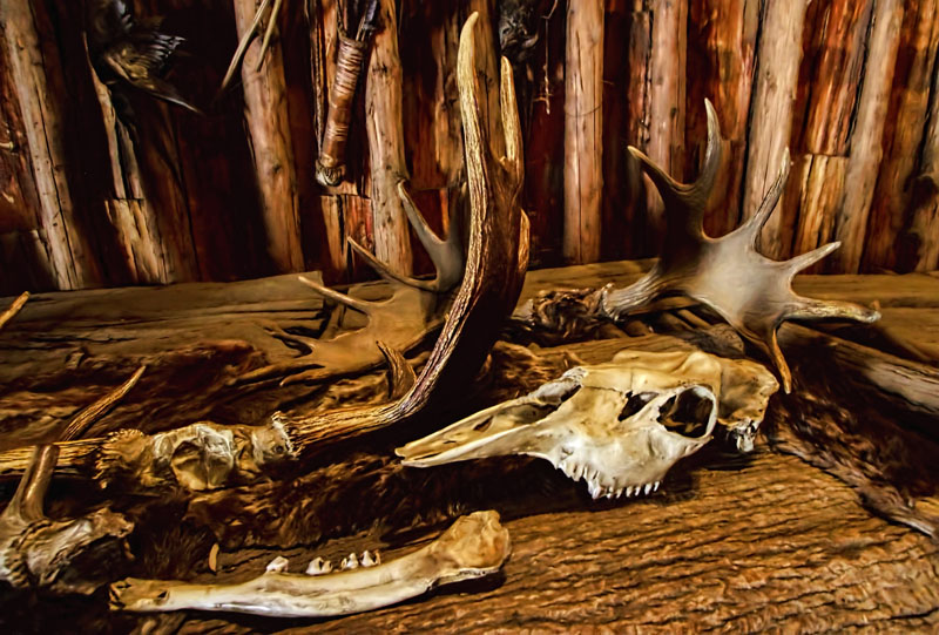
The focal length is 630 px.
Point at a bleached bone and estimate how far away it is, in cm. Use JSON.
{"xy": [336, 588], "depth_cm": 54.5}
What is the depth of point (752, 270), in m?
0.84
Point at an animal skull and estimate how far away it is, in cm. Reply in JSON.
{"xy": [610, 418], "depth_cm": 65.0}
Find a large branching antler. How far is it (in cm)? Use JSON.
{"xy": [479, 277], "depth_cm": 61.2}
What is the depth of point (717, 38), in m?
1.18
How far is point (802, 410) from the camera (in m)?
0.76
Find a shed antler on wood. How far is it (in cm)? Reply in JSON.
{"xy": [720, 263], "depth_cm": 87.2}
